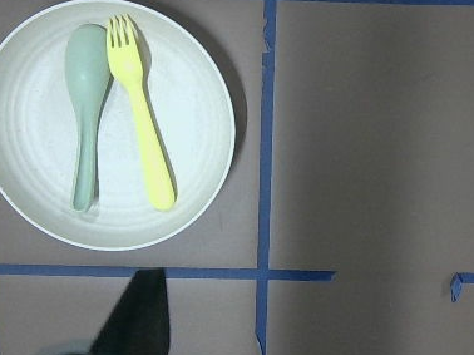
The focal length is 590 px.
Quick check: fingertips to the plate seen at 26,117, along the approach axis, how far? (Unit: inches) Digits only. 12.5
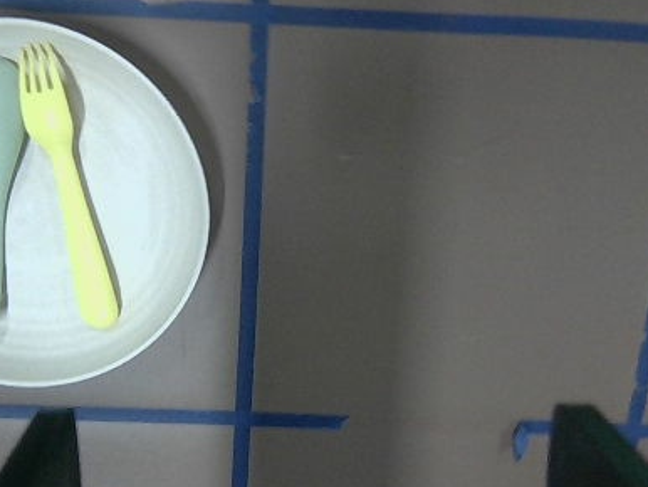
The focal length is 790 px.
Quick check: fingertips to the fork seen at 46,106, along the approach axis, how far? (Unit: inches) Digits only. 10.3
